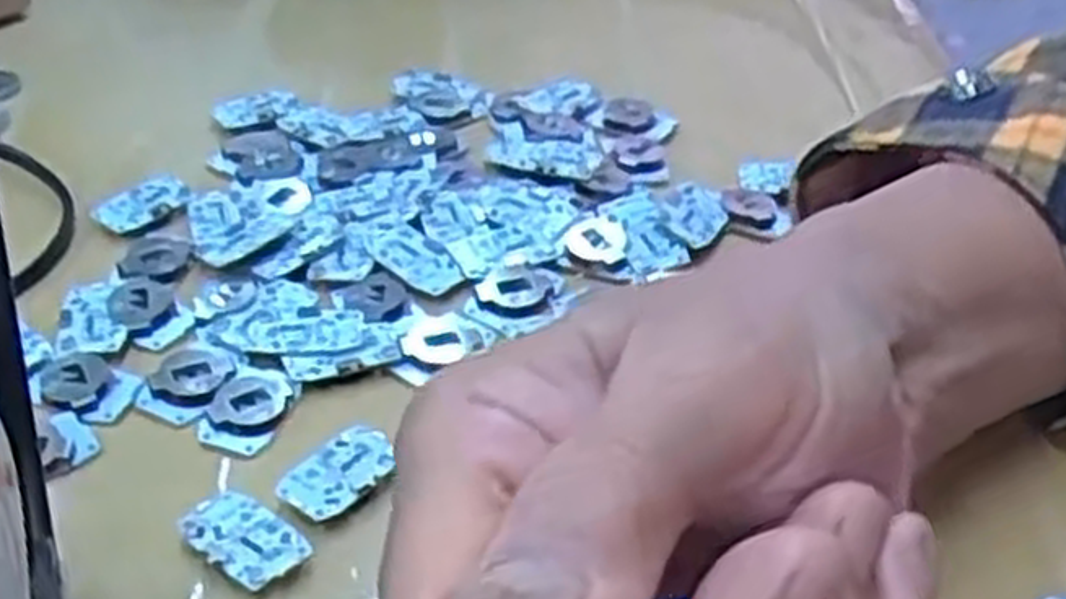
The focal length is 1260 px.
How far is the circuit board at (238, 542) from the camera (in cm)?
27.6
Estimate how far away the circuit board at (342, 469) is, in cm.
29.1
